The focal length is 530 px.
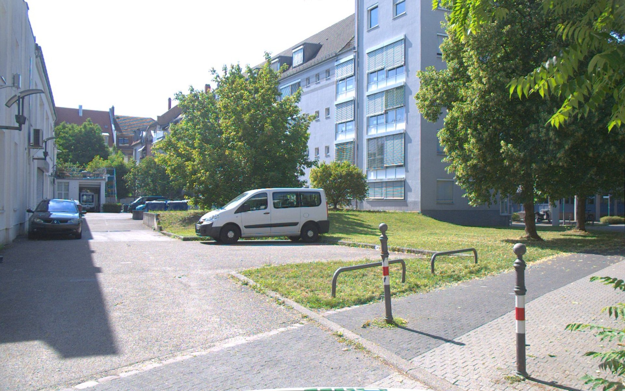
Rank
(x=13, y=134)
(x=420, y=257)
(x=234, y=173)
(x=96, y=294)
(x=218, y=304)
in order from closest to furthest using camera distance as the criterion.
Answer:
(x=218, y=304) → (x=96, y=294) → (x=420, y=257) → (x=13, y=134) → (x=234, y=173)

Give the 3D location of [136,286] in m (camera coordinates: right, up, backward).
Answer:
(-2.92, -1.45, -8.46)

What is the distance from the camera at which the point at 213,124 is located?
93.4ft

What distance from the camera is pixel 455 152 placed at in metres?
18.6

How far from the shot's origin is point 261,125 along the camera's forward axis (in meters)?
26.6

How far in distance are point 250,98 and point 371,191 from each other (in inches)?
587

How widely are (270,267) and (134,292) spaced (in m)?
2.69

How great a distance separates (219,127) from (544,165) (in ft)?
56.8

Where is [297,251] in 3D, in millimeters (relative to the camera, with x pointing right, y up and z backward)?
(-596, -1606, -15102)

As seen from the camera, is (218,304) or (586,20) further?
(218,304)

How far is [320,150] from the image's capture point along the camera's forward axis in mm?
45221

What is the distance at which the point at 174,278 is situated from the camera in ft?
31.1

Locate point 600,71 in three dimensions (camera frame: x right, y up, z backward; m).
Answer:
(1.95, 0.79, -3.63)

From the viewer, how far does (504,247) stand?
15580mm

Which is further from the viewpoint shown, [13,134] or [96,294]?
[13,134]

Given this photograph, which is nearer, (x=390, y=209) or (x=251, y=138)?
(x=251, y=138)

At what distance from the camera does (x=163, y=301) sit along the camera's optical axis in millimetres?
7315

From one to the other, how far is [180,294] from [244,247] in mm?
8839

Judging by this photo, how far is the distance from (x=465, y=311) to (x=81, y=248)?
12.8 meters

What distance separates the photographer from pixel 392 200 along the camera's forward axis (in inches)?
1446

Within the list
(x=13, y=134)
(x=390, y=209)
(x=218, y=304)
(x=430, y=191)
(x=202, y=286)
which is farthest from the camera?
(x=390, y=209)

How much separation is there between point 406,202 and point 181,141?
1513 centimetres

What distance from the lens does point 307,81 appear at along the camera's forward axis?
47.6 metres
